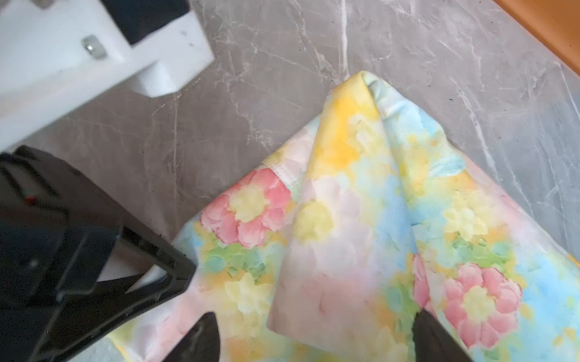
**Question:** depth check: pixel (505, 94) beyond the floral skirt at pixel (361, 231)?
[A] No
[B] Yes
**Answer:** [B] Yes

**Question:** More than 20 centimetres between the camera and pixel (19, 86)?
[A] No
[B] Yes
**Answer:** [A] No

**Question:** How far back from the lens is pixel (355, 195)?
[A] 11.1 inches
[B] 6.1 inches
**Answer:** [B] 6.1 inches

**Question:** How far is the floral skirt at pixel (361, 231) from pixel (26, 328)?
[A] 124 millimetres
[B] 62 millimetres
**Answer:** [A] 124 millimetres

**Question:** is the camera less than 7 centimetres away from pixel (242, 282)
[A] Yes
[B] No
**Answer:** [B] No

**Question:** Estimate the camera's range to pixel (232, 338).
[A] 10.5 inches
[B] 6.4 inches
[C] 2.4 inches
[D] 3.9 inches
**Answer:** [B] 6.4 inches

